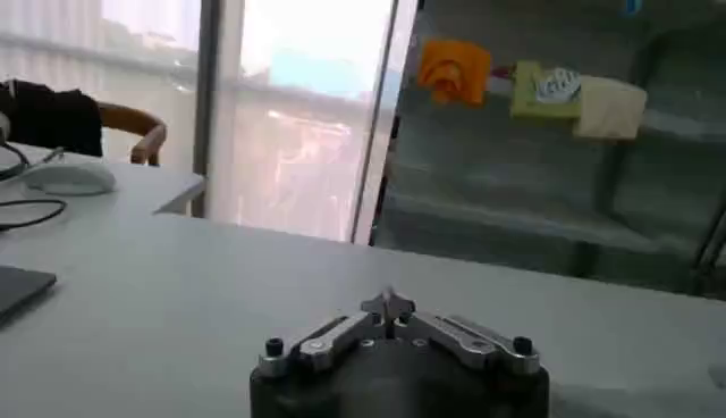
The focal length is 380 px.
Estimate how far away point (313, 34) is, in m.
1.481
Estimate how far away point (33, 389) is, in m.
0.223
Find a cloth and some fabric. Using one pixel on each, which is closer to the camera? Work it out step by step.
Cloth: at (455, 68), depth ~ 95.6 cm
Fabric: at (53, 118), depth ~ 128.0 cm
Compare the depths: 95.6 < 128.0
Closer to the camera: cloth
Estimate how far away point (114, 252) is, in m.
0.383
